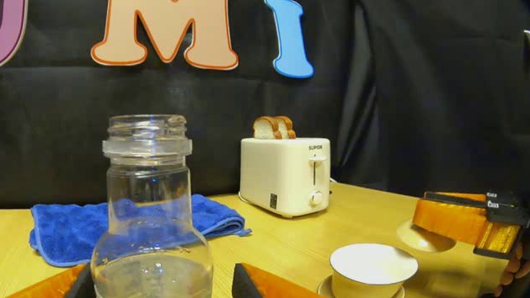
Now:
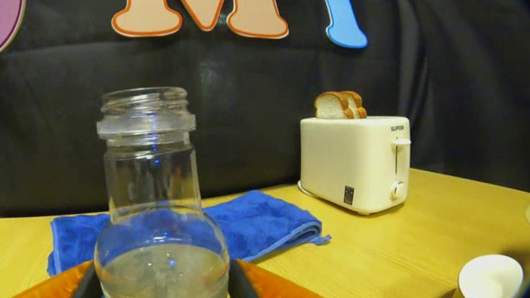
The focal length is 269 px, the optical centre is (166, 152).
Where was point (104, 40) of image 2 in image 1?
[83, 65]
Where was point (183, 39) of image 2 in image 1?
[146, 69]
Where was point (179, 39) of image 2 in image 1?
[144, 69]
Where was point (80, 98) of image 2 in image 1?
[61, 111]
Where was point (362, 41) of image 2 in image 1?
[308, 71]
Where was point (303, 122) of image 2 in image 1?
[243, 141]
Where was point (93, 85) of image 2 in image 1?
[72, 101]
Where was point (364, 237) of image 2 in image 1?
[284, 235]
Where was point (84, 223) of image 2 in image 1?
[60, 209]
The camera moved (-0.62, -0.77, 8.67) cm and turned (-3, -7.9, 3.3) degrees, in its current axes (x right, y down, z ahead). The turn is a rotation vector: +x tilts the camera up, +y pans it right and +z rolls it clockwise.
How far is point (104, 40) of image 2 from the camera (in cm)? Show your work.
In image 1: (83, 65)
Lens distortion: too large to triangulate
Depth by eye ≈ 32.0 cm
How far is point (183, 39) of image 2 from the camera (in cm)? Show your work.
In image 1: (146, 69)
Lens distortion: too large to triangulate
Depth by eye ≈ 34.0 cm
